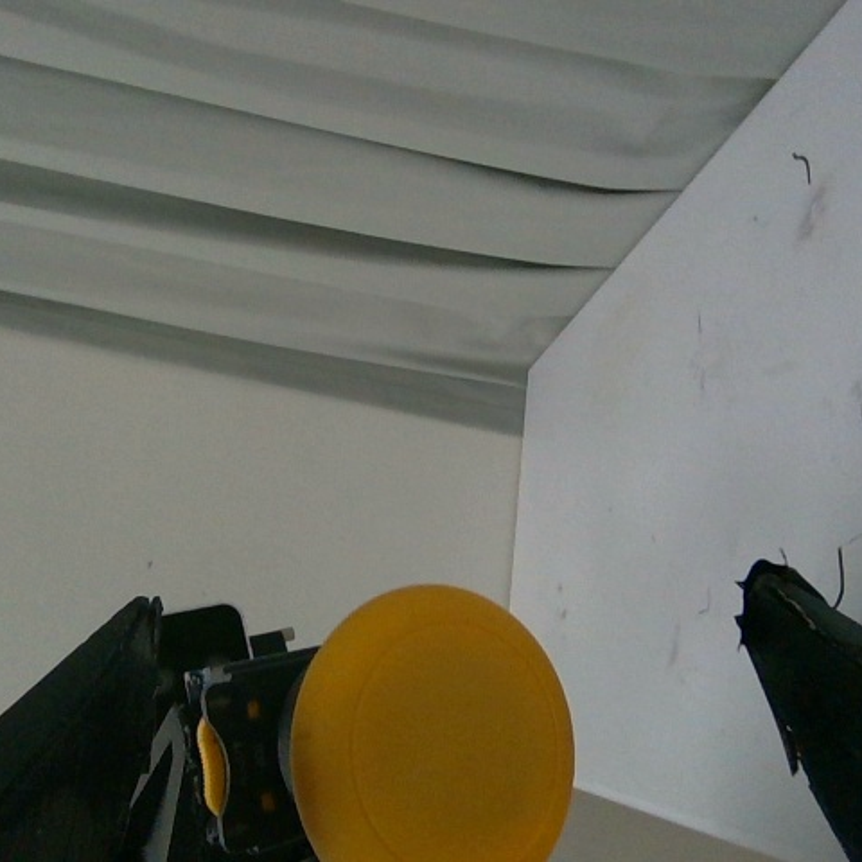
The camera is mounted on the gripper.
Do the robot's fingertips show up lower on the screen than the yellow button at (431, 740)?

No.

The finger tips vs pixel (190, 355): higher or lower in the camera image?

In the camera image, the finger tips appear lower than pixel (190, 355).

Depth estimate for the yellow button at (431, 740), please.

Looking through the camera, the yellow button at (431, 740) is about 7.8 centimeters away.

